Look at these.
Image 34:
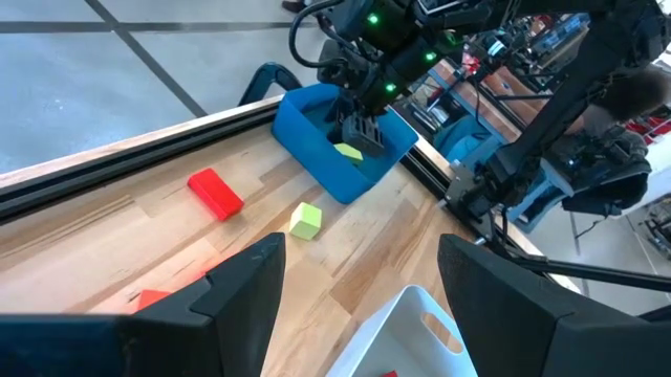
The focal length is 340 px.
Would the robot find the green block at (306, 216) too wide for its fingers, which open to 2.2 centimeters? yep
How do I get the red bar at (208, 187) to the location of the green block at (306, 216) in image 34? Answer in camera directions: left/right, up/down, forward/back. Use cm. right: 10.8 centimeters; down: 3.6 centimeters; forward: 3.7 centimeters
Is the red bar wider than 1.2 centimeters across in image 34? yep
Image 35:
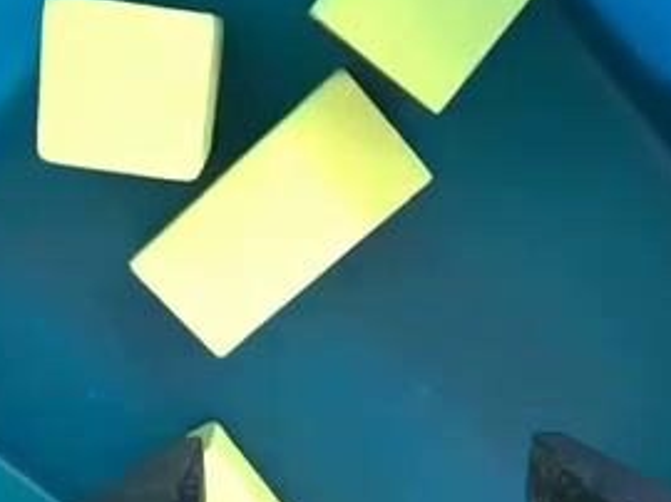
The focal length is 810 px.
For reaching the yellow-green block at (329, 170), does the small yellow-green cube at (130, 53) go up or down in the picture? down
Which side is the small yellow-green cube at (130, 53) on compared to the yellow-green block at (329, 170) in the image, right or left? left
